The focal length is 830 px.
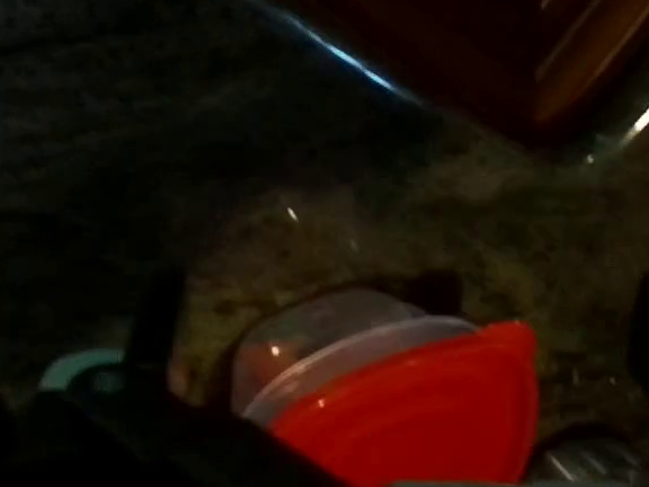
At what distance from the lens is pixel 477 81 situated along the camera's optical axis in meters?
0.661

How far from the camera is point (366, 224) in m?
0.460

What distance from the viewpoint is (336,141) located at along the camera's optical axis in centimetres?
42.2

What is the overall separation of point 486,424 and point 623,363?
0.786ft

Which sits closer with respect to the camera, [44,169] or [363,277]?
[44,169]

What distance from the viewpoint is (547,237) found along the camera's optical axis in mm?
526

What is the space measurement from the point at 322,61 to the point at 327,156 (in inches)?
2.05

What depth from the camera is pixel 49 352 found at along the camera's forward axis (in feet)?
1.373

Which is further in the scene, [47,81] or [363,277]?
[363,277]

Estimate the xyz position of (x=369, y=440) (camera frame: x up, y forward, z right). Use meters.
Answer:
(-0.097, 0.414, 0.021)

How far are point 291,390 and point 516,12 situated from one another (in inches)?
15.87

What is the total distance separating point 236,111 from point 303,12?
0.184 ft

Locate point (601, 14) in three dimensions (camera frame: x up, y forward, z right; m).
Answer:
(0.160, 0.591, 0.191)

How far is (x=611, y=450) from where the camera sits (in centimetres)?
64.4

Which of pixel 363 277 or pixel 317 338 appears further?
pixel 363 277

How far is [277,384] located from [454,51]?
1.327ft

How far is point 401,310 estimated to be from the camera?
0.443 m

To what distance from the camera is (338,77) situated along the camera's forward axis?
1.321ft

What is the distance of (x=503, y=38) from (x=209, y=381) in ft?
1.199

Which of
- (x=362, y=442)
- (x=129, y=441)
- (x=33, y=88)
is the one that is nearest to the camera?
(x=129, y=441)

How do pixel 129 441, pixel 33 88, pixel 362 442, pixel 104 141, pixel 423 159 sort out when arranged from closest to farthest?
pixel 129 441, pixel 33 88, pixel 104 141, pixel 362 442, pixel 423 159

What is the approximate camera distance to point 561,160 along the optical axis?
0.506 m

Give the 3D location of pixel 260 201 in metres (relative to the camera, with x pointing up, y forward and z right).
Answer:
(0.022, 0.422, -0.033)
